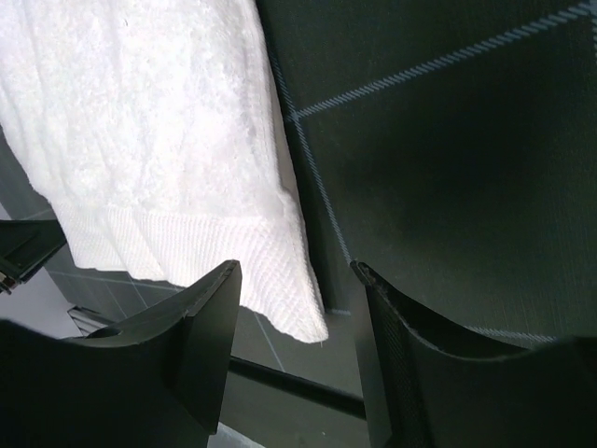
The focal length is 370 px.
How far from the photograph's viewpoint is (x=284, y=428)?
1.108 ft

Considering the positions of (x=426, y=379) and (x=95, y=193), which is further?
(x=95, y=193)

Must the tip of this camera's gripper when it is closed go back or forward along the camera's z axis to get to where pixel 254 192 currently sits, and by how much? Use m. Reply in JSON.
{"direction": "forward", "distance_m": 0.027}

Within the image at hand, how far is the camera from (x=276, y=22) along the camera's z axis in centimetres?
14.3

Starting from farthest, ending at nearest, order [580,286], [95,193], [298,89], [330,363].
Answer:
1. [95,193]
2. [330,363]
3. [298,89]
4. [580,286]

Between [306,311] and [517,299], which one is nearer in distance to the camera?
[517,299]

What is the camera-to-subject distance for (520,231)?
124mm

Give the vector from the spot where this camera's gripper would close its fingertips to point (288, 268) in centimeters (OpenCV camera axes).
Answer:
(-0.3, 0.5, 3.8)

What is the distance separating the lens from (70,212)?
349mm

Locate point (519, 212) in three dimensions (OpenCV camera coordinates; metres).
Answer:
(0.073, -0.004, 0.121)

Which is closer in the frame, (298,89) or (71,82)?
(298,89)

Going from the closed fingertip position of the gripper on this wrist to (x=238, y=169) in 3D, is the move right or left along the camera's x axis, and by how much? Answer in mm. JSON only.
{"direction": "left", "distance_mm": 27}

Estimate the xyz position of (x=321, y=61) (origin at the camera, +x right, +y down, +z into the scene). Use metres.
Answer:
(0.008, -0.062, 0.140)

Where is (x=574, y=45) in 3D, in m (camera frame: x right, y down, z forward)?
(0.071, -0.046, 0.093)

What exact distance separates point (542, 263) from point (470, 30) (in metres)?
0.080

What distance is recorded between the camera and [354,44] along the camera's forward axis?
129mm

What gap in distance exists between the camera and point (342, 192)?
164 millimetres

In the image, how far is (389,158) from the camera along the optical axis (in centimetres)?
14.2

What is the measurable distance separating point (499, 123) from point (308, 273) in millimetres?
106

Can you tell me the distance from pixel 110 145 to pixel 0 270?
0.220 m

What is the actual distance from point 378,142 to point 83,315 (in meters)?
0.733

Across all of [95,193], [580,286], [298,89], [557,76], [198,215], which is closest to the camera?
[557,76]

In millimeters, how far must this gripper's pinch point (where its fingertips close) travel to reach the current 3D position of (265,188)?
42

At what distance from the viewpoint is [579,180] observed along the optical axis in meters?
0.106

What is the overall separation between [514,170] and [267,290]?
136 mm

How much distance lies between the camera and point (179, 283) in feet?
0.919

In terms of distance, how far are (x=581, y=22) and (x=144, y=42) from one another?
17.8cm
